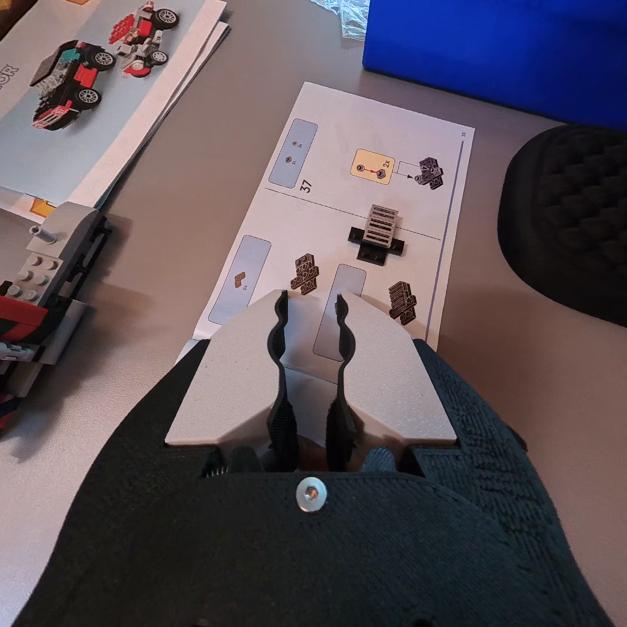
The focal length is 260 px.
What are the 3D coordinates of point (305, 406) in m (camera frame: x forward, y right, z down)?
(0.132, -0.004, 0.047)

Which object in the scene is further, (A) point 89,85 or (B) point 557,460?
(A) point 89,85

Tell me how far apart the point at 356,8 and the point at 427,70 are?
0.095 meters

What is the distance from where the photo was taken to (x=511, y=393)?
5.49 inches

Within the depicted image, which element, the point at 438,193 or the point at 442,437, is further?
the point at 438,193

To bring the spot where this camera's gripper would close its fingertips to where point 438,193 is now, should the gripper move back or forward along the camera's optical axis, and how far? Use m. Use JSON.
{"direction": "forward", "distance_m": 0.027}

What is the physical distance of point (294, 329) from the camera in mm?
142

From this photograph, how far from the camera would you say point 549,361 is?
145 millimetres

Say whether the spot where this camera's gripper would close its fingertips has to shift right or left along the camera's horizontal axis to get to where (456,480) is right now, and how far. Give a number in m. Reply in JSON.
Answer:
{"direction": "right", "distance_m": 0.031}

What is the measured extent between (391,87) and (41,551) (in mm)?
328

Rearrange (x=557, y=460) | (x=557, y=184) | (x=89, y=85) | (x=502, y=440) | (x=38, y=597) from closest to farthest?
(x=38, y=597)
(x=502, y=440)
(x=557, y=460)
(x=557, y=184)
(x=89, y=85)

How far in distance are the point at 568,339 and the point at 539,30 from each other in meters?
0.177

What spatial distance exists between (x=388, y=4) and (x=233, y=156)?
0.422 ft

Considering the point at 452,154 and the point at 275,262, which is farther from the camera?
the point at 452,154

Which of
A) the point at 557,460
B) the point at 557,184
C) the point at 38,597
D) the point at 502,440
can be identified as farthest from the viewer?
the point at 557,184

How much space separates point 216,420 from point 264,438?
0.045ft

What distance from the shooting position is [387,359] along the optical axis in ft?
0.281

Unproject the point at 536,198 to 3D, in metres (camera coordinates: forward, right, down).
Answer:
(0.152, 0.129, -0.067)

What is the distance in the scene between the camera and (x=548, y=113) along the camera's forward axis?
187 mm

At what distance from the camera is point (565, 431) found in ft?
0.445

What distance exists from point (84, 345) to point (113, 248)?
0.055m

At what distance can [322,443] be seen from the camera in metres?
0.128

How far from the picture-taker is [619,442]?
5.35 inches

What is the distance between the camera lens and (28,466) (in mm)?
119

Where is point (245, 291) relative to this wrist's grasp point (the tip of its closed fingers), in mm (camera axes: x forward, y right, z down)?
(3, -37, -3)

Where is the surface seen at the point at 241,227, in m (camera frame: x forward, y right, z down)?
(0.157, -0.043, -0.051)

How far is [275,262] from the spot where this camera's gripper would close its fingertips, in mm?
30
